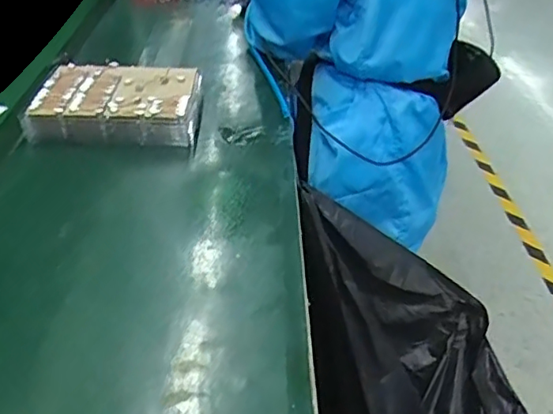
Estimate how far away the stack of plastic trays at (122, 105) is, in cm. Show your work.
Endpoints: (24, 108), (201, 115)
Real size ≈ 25.0 cm
Apparent size = √((201 - 24)² + (115 - 108)²) = 177 px
Focal length ≈ 560 px
Depth = focal length × real size / apparent size = 560 × 25.0 / 177 = 79.1 cm
